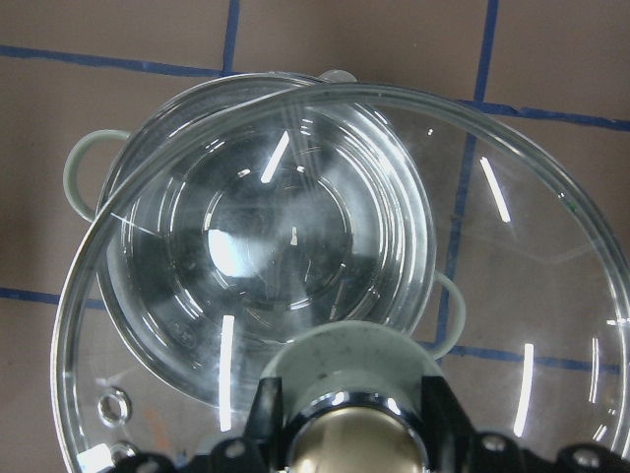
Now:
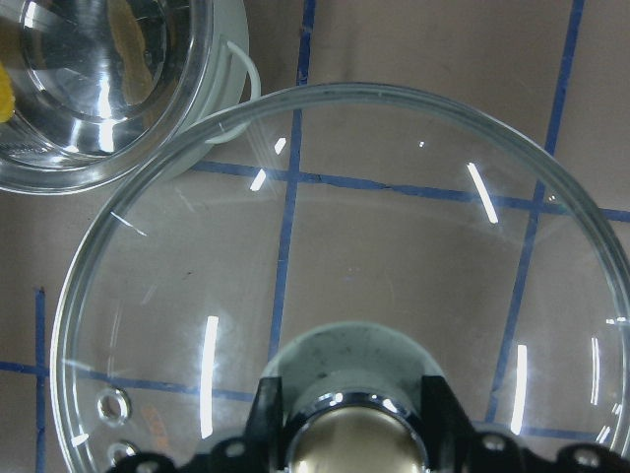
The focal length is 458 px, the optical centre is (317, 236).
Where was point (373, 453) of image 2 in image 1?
moved
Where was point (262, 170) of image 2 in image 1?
hidden
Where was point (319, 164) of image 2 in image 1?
[464, 335]
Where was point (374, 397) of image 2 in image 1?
moved
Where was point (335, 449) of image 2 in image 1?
moved
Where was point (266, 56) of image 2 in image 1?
hidden
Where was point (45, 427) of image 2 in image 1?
out of view
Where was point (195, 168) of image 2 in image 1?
hidden
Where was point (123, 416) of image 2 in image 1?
moved
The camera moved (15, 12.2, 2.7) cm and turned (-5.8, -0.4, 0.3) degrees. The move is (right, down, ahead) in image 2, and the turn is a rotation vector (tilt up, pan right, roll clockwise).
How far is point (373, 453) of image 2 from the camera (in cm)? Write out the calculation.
In image 1: it moved, so can't triangulate
Estimated depth ~ 12.8 cm
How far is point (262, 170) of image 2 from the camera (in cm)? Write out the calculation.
In image 1: hidden, so can't triangulate
Estimated depth ~ 44.3 cm
